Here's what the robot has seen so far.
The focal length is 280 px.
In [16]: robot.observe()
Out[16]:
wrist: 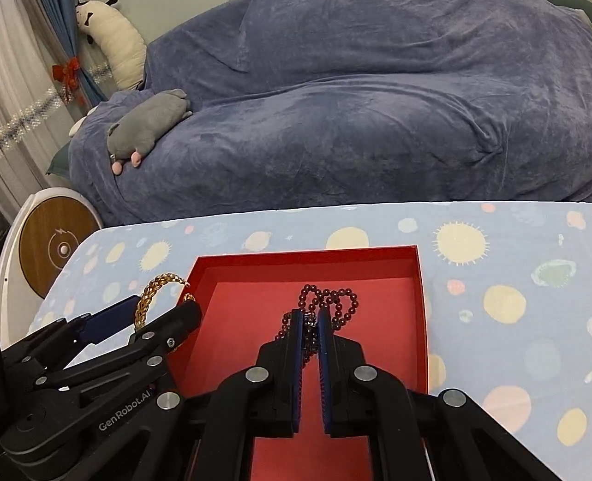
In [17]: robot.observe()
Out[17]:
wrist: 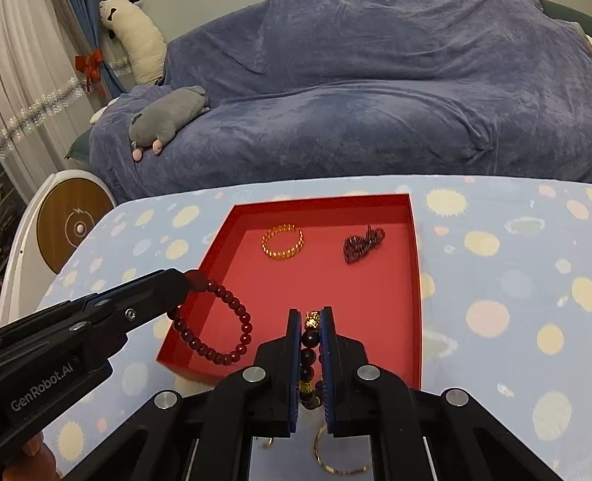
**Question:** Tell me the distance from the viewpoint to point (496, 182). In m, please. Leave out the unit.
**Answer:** 0.371

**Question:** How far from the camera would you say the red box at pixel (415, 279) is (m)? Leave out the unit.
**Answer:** 0.252

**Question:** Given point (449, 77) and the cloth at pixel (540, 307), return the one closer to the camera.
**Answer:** cloth at pixel (540, 307)

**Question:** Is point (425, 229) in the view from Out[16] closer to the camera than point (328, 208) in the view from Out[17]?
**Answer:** Yep.

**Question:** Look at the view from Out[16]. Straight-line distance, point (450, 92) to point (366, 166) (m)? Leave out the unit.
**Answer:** 0.361

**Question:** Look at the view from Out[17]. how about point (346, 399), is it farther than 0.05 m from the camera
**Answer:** Yep.

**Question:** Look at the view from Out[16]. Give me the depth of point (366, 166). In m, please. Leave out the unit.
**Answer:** 0.743

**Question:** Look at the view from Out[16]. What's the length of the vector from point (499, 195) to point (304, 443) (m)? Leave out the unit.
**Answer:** 0.824

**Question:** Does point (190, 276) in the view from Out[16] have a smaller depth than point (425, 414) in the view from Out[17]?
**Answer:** Nope.

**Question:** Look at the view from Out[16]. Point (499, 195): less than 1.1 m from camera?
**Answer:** Yep.

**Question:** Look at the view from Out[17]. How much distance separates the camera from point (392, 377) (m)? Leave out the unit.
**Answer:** 0.074

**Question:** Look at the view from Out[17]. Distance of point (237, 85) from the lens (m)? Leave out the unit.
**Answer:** 1.279

